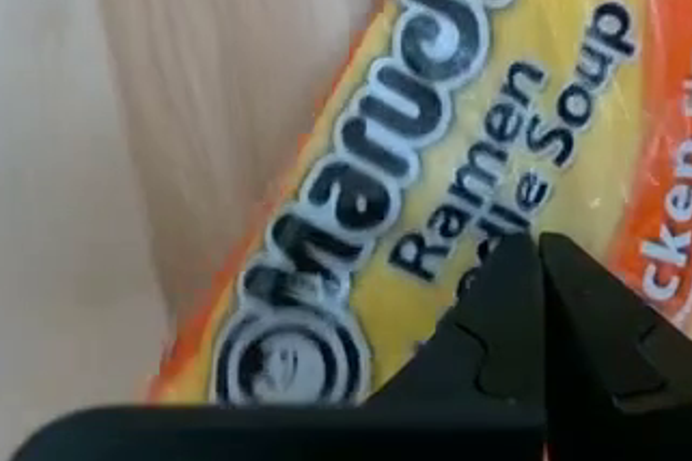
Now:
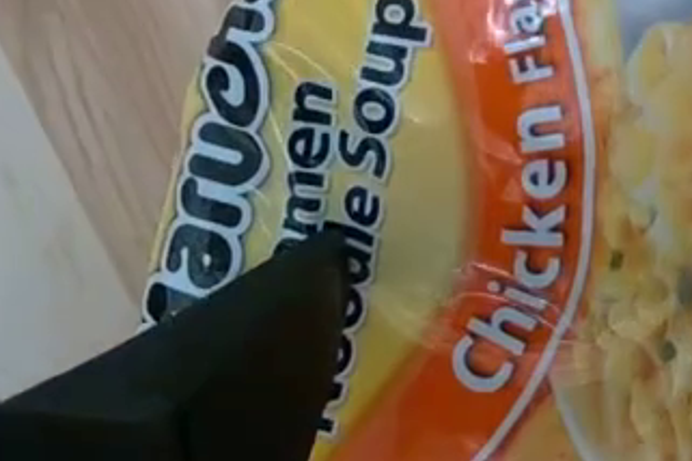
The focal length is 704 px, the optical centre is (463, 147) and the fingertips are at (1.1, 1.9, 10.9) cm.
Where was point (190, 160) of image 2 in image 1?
[361, 99]
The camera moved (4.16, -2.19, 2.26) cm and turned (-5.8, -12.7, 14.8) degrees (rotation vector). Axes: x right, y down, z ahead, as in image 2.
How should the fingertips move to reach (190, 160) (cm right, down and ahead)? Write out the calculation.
Same point in image 1: (361, 99)
Lens distortion: small
With the camera's turn undone = (361, 99) rotated by (5.8, 12.7, -14.8) degrees = (498, 36)
Disparity in x = 498 - 190 = 308 px
Pixels from centre = 498 - 463 = 35 px
Depth = (focal length * move right - pixels from centre * move ahead) / disparity = (704 * 4.16 - 35 * 2.26) / 308 = (2928.64 - 79.1) / 308 = 2849.54 / 308 = 9.3 cm
Right of the camera = (x - centre x) * depth / focal length = (190 - 463) * 9.3 / 704 = -3.6 cm
Down from the camera = (y - centre y) * depth / focal length = (160 - 147) * 9.3 / 704 = 0.2 cm
From the fingertips = (right, down, depth) - fingertips = (-3.6, 0.2, 9.3) - (1.1, 1.9, 10.9) = (-4.7, -1.7, -1.6) cm
Between the fingers? no
